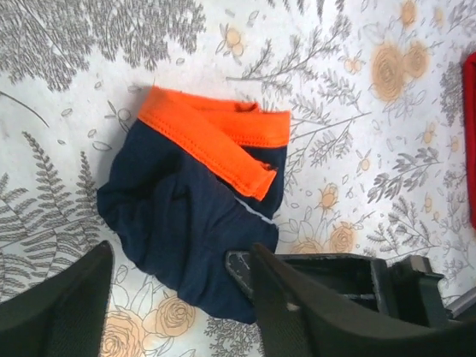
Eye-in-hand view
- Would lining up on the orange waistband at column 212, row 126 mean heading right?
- Yes
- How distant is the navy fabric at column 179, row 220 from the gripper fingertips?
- Looks like 3.5 cm.
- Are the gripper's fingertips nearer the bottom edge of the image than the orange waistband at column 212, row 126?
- Yes.
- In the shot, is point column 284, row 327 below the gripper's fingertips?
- Yes.
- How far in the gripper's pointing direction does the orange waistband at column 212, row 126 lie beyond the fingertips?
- The orange waistband at column 212, row 126: 6.8 cm.
